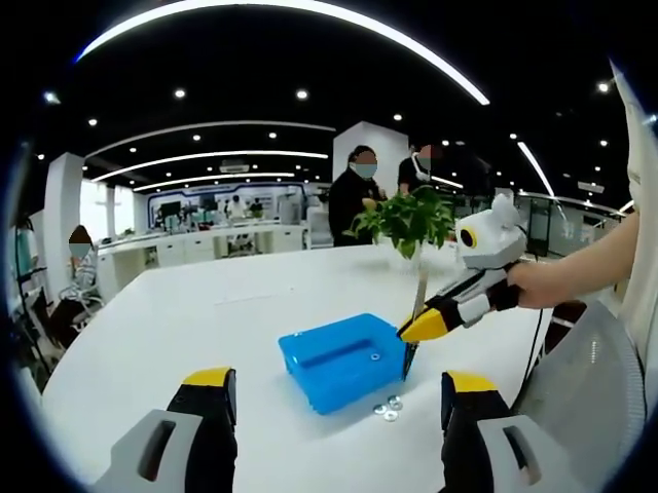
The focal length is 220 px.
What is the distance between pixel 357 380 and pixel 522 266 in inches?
9.12

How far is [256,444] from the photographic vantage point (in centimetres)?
16.3

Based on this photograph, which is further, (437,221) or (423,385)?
(437,221)

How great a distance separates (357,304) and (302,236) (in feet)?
8.202

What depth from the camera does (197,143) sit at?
3178 millimetres

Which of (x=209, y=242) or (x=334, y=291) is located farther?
(x=209, y=242)

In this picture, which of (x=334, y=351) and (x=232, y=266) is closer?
(x=334, y=351)

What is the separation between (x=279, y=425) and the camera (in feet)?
0.640

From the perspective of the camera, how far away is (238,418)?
19.4 cm

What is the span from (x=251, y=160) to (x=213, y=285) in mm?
5003

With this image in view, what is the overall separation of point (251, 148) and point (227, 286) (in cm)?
457.6

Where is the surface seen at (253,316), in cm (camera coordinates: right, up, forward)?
(-19.9, -11.1, 45.5)

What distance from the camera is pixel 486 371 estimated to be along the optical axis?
0.866ft

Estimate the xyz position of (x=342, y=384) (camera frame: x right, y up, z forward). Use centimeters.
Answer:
(0.1, -13.0, 21.7)

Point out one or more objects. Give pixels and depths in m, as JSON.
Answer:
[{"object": "potted plant", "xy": [406, 220], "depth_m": 0.690}, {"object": "blue container", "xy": [344, 362], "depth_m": 0.315}]

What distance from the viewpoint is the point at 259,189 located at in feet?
15.467

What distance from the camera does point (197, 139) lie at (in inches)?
113.55

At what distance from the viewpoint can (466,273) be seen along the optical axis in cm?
24.8
